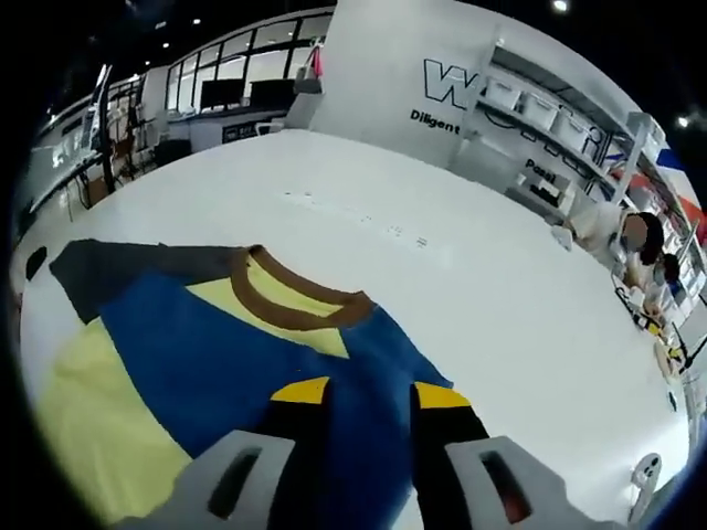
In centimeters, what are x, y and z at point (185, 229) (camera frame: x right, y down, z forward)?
(-16.2, -4.3, 15.8)

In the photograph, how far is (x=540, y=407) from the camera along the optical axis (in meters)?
0.125

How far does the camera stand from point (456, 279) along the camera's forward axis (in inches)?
7.63

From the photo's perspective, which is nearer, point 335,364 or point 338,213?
point 335,364

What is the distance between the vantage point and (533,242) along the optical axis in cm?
29.9

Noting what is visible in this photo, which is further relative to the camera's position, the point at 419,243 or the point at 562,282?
the point at 562,282

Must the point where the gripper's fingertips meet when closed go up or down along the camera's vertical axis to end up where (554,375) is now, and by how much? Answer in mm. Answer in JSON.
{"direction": "down", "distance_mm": 35}

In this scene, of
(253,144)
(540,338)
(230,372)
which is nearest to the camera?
(230,372)

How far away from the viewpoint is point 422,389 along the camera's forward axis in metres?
0.094

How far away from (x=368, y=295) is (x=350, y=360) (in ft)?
0.174

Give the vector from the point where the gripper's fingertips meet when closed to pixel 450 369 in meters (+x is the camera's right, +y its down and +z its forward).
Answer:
(0.043, 0.005, 0.009)

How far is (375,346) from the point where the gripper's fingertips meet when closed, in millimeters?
18

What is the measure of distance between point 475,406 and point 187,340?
18.1cm

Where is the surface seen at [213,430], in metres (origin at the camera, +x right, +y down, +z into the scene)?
(-0.075, 0.075, 0.077)

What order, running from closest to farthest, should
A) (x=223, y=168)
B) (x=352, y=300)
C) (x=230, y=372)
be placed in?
(x=230, y=372) → (x=352, y=300) → (x=223, y=168)

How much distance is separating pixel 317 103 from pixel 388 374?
2.958ft

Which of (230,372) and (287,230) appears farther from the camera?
(287,230)

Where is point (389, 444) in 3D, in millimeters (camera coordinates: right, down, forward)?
(11, 80, 90)

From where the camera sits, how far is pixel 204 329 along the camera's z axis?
110 mm

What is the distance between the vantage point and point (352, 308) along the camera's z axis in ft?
0.474

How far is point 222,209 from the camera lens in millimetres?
185

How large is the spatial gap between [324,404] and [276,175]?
9.99 inches

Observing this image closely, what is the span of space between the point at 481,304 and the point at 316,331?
0.137 metres

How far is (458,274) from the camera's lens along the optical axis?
0.200 metres

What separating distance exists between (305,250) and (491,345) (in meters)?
0.162

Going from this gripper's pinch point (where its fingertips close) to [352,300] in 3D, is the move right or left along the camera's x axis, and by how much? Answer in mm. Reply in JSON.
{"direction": "left", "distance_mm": 20}

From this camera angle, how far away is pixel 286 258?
165mm
